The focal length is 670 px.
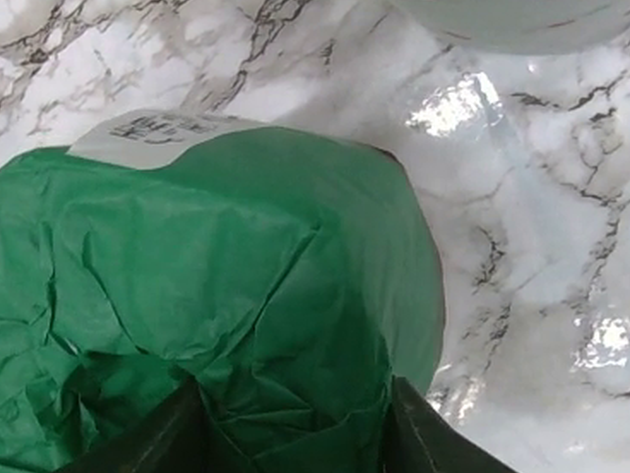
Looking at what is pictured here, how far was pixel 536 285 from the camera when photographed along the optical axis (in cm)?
20.9

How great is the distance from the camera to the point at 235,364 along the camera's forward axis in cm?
11.6

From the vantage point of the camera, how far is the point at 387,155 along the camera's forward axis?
0.208m

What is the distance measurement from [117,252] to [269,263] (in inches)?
1.11

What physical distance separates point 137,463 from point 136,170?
0.053m

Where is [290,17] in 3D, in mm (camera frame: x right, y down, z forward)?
(-8, -69, 222)

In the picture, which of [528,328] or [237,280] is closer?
[237,280]

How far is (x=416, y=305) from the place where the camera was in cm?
16.9

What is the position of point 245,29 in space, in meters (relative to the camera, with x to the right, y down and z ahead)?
(-0.023, -0.067, 0.227)

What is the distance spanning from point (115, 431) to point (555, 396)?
14.5cm

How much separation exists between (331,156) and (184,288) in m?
0.053

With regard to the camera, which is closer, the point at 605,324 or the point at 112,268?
the point at 112,268

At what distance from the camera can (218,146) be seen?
13.3 centimetres

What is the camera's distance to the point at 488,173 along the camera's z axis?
0.208 meters

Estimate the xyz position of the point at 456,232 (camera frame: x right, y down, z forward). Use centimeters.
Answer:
(4.5, -0.1, 21.4)

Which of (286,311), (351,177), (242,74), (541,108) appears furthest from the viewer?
(242,74)

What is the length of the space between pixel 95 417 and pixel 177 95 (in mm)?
141

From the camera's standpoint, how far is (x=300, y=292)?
11.4 cm

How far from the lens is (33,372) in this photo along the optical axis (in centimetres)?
12.6

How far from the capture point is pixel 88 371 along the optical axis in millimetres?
125

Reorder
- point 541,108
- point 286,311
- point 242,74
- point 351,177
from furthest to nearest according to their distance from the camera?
point 242,74, point 541,108, point 351,177, point 286,311

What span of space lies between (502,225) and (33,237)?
139 millimetres

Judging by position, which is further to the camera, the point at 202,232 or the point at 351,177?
the point at 351,177
